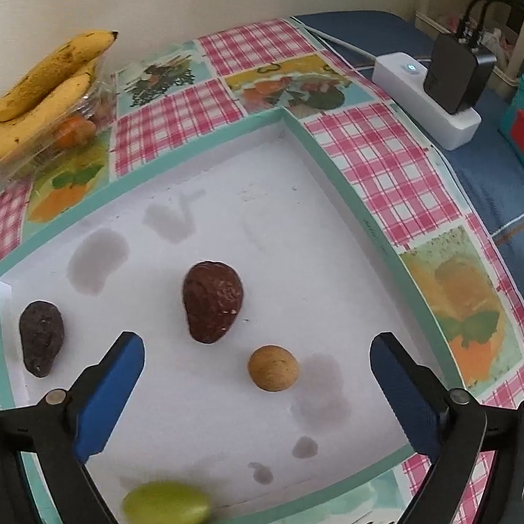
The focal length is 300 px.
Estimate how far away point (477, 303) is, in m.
0.155
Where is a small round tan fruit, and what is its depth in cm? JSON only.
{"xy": [274, 369], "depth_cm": 13.7}
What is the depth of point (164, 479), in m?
0.137
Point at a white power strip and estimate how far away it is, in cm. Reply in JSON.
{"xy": [399, 73], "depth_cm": 21.0}
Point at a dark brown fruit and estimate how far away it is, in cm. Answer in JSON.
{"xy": [212, 288], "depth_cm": 14.7}
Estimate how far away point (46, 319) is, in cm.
15.7
